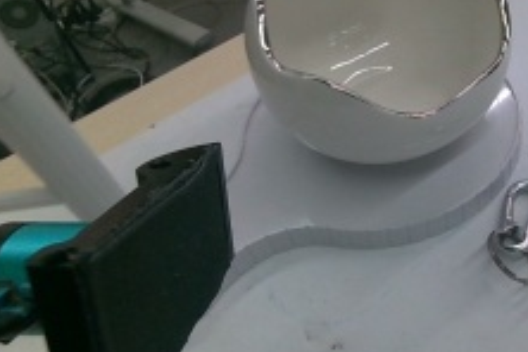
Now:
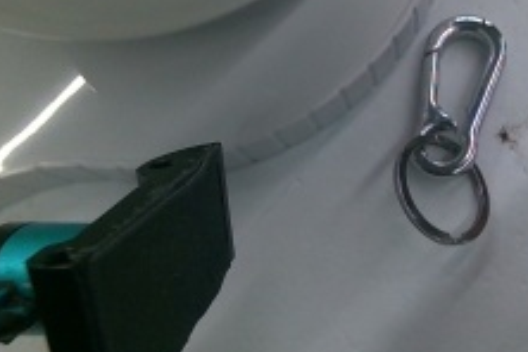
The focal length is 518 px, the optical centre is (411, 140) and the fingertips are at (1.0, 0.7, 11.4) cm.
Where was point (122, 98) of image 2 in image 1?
[342, 200]
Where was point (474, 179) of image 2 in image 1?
out of view
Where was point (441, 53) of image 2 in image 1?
[514, 198]
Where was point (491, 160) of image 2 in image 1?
out of view
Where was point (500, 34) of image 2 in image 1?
out of view
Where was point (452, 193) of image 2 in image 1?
[519, 265]
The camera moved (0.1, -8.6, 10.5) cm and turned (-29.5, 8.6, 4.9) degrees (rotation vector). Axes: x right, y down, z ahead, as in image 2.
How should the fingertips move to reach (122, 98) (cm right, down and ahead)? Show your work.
In image 1: (342, 200)
Lens distortion: small
With the camera's turn undone = (342, 200) rotated by (29.5, -8.6, -4.9) degrees = (244, -71)
Parallax in y = -71 - 98 = -169 px
Pixels from centre = -71 - 140 = -211 px
Depth = (focal length · move down - pixels from centre · move ahead) / parallax = (518 · (-8.6) - (-211) · 10.5) / (-169) = (-4454.8 - (-2215.5)) / (-169) = -2239.3 / (-169) = 13.3 cm
Right of the camera = (x - centre x) · depth / focal length = (122 - 411) · 13.3 / 518 = -7.4 cm
Down from the camera = (y - centre y) · depth / focal length = (98 - 140) · 13.3 / 518 = -1.1 cm
From the fingertips = (right, down, depth) - fingertips = (-7.4, -1.1, 13.3) - (1.0, 0.7, 11.4) = (-8.4, -1.8, 1.9) cm
Between the fingers? no
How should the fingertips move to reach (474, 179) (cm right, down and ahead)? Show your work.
In image 1: out of view, so can't triangulate
Depth ≈ 14.1 cm
Right of the camera = (x - centre x) · depth / focal length = (474 - 411) · 14.1 / 518 = 1.7 cm
Down from the camera = (y - centre y) · depth / focal length = (179 - 140) · 14.1 / 518 = 1.1 cm
From the fingertips = (right, down, depth) - fingertips = (1.7, 1.1, 14.1) - (1.0, 0.7, 11.4) = (0.7, 0.4, 2.7) cm
Between the fingers? no
